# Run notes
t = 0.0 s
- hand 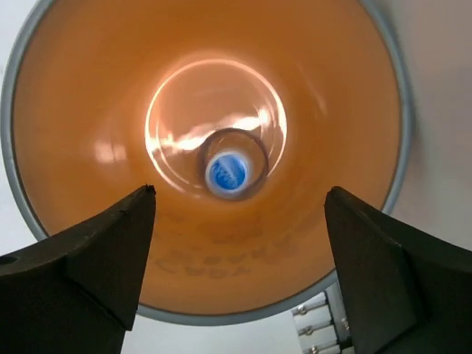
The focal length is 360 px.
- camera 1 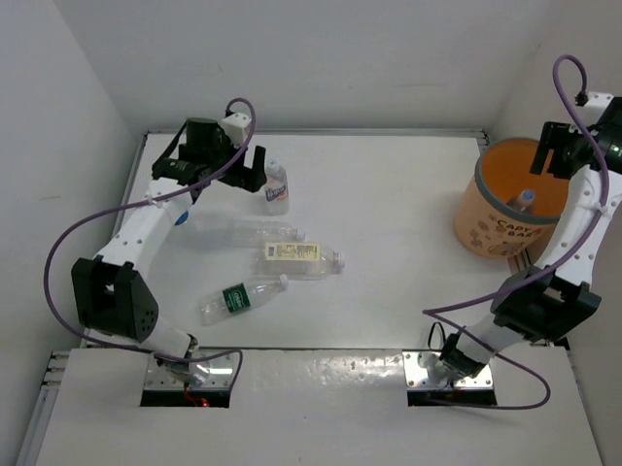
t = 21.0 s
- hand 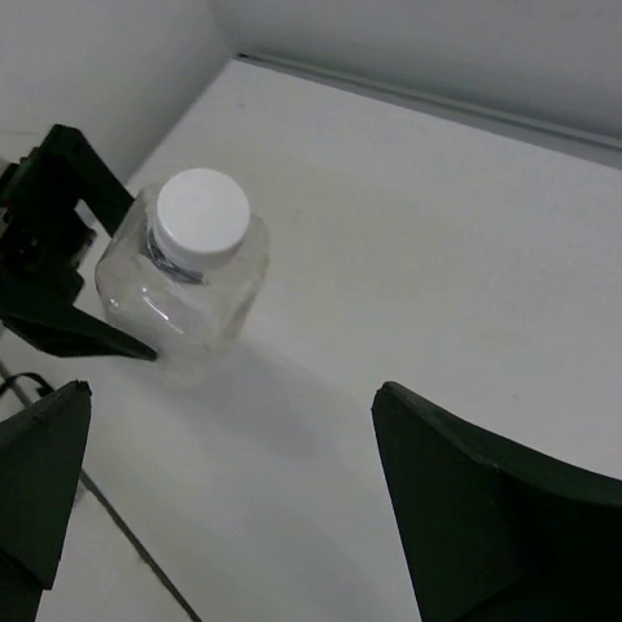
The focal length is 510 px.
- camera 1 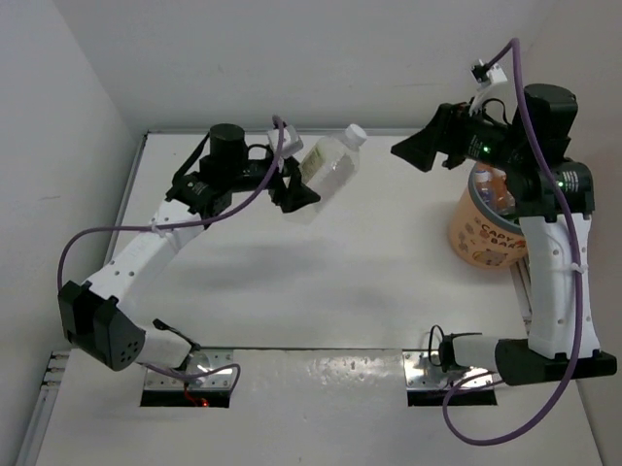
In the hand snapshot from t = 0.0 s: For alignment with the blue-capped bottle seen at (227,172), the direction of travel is left.
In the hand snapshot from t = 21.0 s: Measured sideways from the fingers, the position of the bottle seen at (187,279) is 2.1 cm to the left.
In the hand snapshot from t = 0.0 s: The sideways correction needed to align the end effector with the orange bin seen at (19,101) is 12.6 cm to the left.
